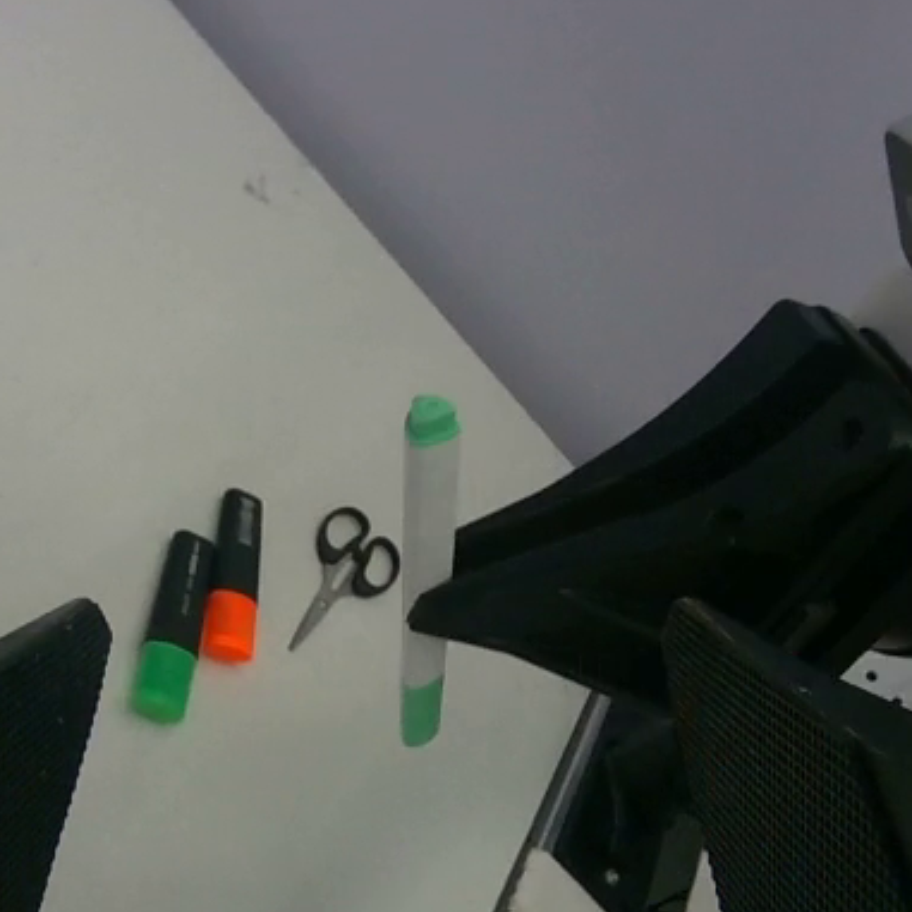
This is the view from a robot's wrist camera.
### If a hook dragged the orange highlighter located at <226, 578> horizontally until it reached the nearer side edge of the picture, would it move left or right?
Left.

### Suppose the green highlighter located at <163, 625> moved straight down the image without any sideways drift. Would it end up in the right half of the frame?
No.

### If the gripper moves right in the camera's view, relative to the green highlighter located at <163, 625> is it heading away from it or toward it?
Away from it.

